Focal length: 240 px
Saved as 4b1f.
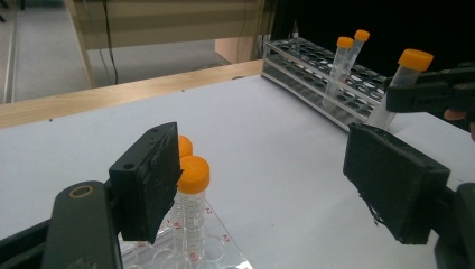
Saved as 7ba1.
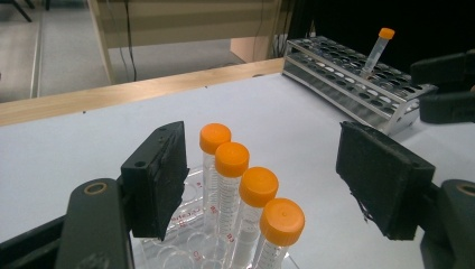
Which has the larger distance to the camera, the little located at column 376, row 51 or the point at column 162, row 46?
The point at column 162, row 46.

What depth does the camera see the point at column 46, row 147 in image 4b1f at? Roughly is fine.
12 in.

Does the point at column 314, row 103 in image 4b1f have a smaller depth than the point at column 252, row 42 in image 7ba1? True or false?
True.

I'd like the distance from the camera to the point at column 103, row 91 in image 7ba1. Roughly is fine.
17 in.

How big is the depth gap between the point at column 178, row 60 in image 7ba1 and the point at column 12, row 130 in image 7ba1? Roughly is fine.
70 in.

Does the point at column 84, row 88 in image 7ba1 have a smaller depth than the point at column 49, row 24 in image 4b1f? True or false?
True.

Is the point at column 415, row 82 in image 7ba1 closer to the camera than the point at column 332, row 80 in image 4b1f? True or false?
True.

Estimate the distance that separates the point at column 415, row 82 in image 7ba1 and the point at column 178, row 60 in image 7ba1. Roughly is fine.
81 in.

